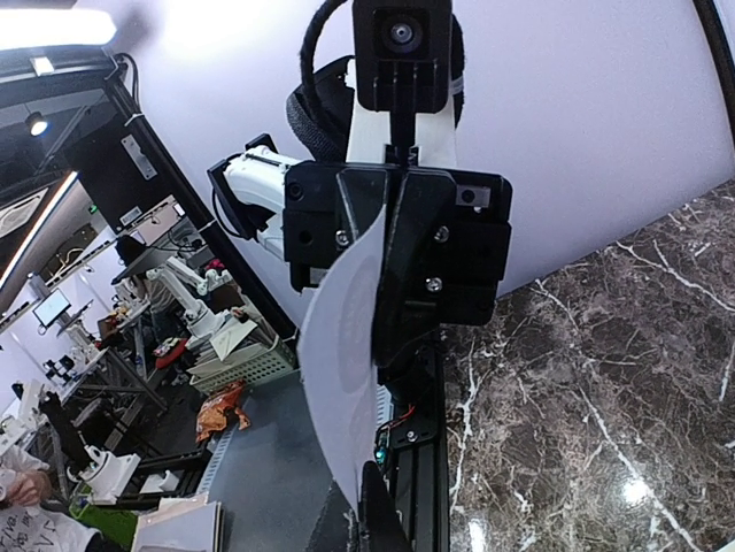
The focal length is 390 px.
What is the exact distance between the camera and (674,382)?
0.326 metres

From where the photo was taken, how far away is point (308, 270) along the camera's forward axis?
0.196 meters

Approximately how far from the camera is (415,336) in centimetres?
14.5

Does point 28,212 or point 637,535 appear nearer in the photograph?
point 637,535

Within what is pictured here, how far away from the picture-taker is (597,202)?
0.592m

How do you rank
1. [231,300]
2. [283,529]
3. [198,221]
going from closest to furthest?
1. [283,529]
2. [198,221]
3. [231,300]

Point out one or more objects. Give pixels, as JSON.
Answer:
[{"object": "sheet", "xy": [339, 391]}]

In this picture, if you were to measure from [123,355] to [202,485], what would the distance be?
10.127 feet

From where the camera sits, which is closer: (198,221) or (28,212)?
(198,221)

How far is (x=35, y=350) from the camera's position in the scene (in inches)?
104.65

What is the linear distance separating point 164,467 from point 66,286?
3.046 meters

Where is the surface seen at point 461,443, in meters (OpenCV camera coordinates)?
(0.131, 0.208, 0.452)

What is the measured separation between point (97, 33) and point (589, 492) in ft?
2.949

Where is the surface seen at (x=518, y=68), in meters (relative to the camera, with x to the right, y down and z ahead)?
(0.251, -0.323, 0.518)

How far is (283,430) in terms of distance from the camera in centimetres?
66.9

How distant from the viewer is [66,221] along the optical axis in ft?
15.064

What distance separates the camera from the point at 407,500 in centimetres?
41.5

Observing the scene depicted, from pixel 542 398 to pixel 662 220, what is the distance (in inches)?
15.91
